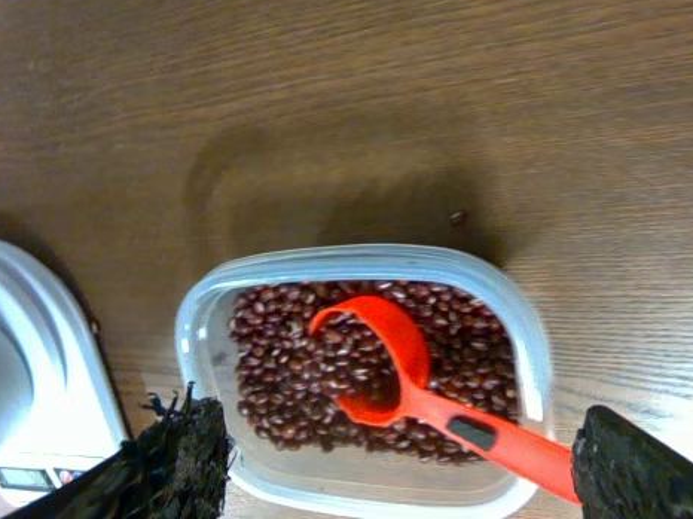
> fingertips to the bowl at <350, 482>, full move in tool frame pls
Reply in plain English.
About 2.7 cm to the left, 12.0 cm down and 8.7 cm forward.
> With 10 cm more along my pointing direction, would I still be short of the orange scoop at <533, 457>? Answer yes or no.
No.
> am i left of the orange scoop at <533, 457>
Answer yes or no.
Yes.
